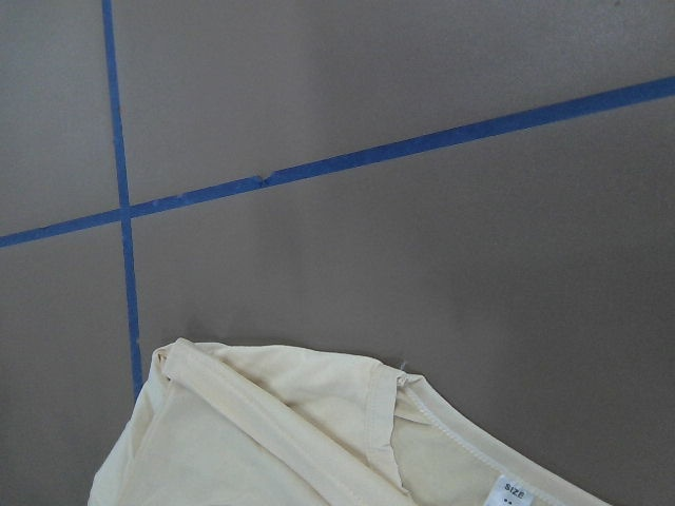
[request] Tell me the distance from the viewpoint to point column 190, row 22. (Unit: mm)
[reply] around 373 mm
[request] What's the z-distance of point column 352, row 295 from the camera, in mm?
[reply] around 313 mm
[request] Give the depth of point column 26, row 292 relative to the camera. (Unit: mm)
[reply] around 428 mm
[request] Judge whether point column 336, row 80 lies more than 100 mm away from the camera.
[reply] yes
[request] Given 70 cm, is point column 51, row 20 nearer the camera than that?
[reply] yes
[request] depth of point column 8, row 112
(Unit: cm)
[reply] around 45.2 cm
